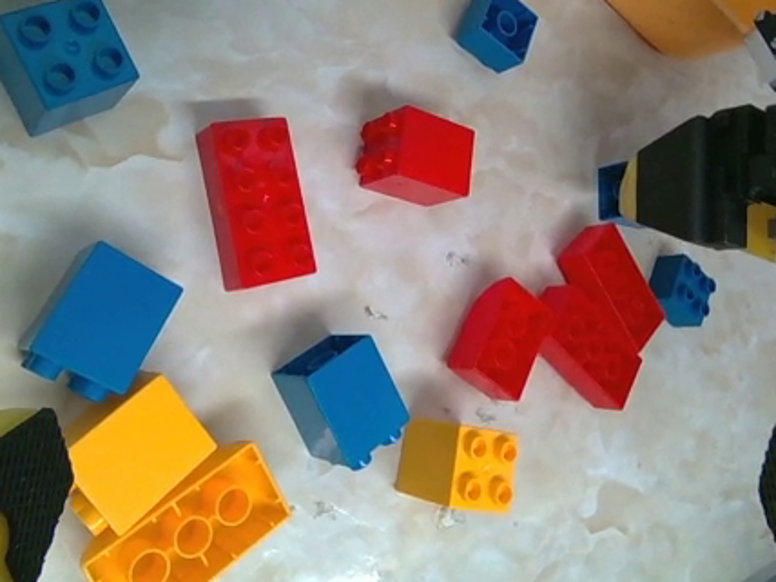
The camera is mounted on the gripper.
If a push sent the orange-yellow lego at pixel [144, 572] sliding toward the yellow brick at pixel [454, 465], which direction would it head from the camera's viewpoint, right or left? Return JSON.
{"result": "right"}
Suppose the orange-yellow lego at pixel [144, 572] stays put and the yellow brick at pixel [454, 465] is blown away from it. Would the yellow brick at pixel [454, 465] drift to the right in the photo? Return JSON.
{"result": "yes"}
